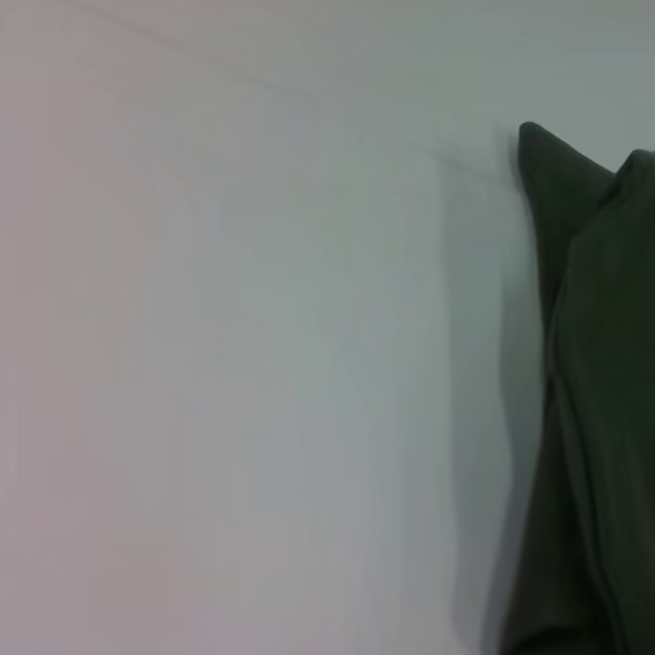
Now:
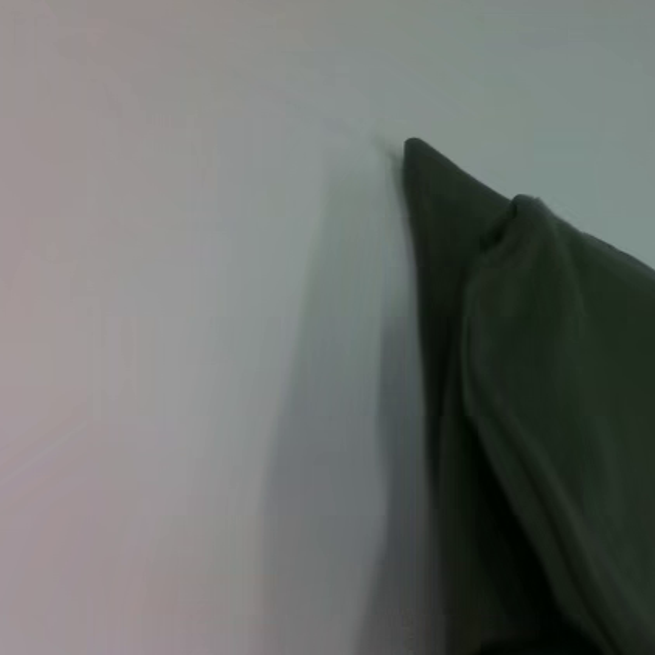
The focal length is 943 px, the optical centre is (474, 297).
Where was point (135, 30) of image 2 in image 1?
[238, 82]
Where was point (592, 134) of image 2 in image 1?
out of view
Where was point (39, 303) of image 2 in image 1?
[137, 362]
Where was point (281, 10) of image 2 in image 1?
[387, 52]
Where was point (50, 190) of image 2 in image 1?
[150, 245]
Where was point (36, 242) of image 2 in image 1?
[134, 299]
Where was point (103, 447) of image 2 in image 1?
[203, 514]
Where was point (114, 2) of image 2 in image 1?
[216, 57]
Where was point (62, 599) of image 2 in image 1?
out of view
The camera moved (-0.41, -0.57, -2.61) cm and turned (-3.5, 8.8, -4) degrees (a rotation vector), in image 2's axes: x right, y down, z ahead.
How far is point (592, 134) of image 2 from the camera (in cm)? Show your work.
In image 1: out of view, so can't triangulate
Depth ≈ 45.2 cm
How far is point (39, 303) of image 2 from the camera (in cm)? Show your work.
In image 1: (137, 362)
Lens distortion: small
With the camera's turn undone = (137, 362) rotated by (3.5, -8.8, 4) degrees = (-38, 276)
Parallax in x = -38 − 39 = -77 px
Pixels from centre = -38 − 474 = -512 px
Depth = (focal length × move right − pixels from centre × move ahead) ÷ parallax = (943 × (-0.41) − (-512) × (-2.61)) ÷ (-77) = (-386.63 − 1336.32) ÷ (-77) = -1722.95 ÷ (-77) = 22.4 cm
